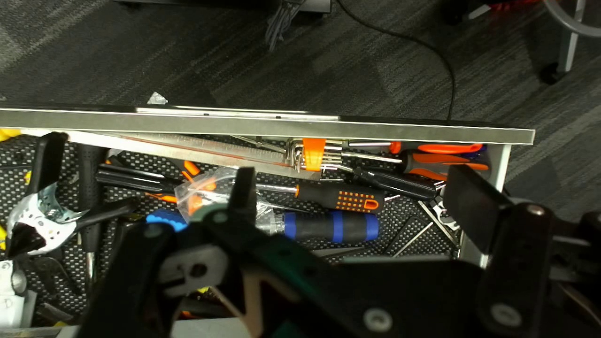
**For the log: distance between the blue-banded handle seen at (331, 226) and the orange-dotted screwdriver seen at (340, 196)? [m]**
0.04 m

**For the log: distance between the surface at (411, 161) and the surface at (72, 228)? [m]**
0.38 m

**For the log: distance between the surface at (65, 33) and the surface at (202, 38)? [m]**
0.41 m

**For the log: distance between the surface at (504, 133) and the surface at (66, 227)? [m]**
0.48 m

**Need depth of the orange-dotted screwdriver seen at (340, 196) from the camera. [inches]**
16 in

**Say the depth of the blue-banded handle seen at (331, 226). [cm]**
41 cm

